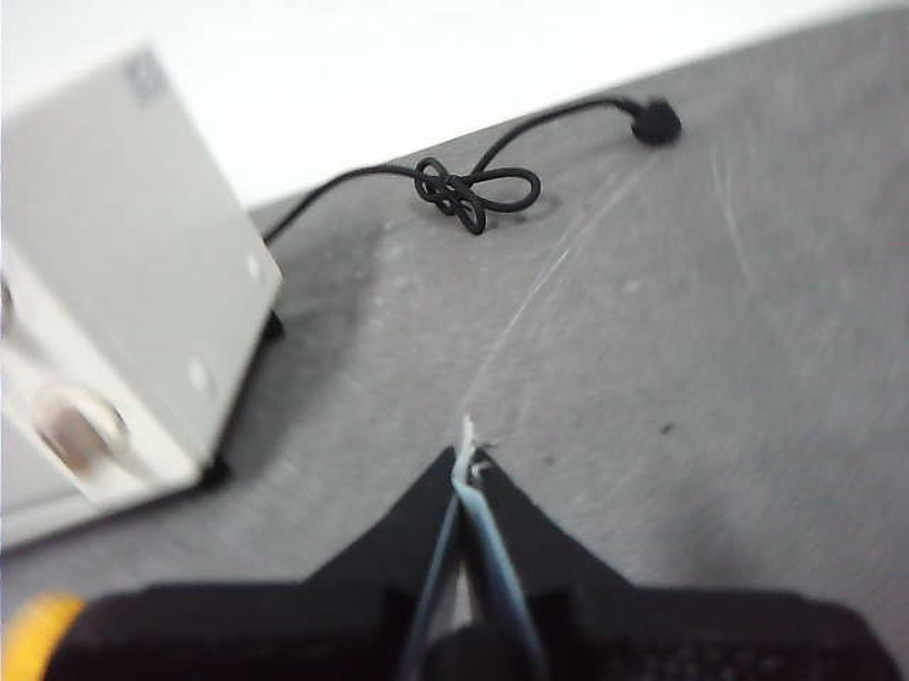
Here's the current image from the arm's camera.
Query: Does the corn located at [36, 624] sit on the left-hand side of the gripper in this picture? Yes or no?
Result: yes
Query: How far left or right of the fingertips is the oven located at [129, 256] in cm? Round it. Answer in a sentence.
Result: The left-right offset of the oven located at [129, 256] with respect to the end effector is 17 cm to the left.
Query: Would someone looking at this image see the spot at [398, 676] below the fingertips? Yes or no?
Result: Yes.
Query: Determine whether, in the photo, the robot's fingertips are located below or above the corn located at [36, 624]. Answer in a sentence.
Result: In the photo, the robot's fingertips are above the corn located at [36, 624].
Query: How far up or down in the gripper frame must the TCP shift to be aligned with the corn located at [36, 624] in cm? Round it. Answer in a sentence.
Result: In the gripper frame, the corn located at [36, 624]'s up/down displacement from the approach line is 16 cm down.
